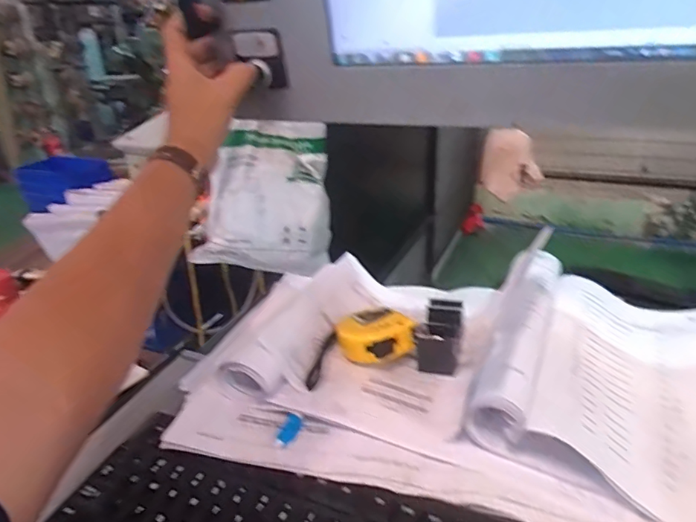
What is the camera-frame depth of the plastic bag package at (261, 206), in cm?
80.3
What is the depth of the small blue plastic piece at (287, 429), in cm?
40.1
